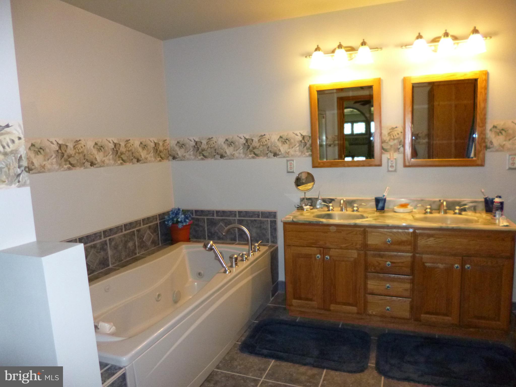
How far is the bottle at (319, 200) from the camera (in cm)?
310.9
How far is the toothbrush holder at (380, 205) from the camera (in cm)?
290.4
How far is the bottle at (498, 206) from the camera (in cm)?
240.1
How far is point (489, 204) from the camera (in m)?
2.60
